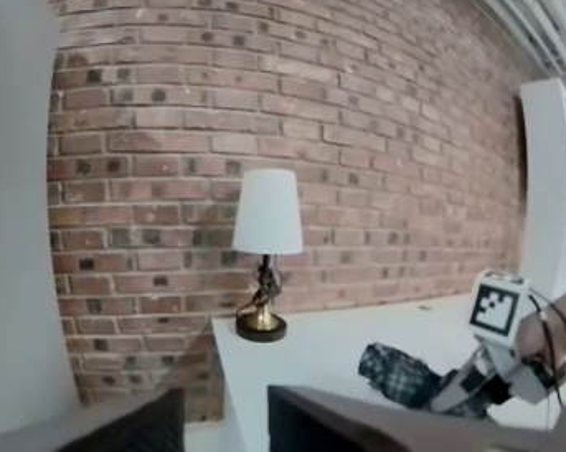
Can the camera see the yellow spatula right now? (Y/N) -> N
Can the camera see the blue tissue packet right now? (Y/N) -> N
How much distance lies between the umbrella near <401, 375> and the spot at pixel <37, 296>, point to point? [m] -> approximately 0.640 meters
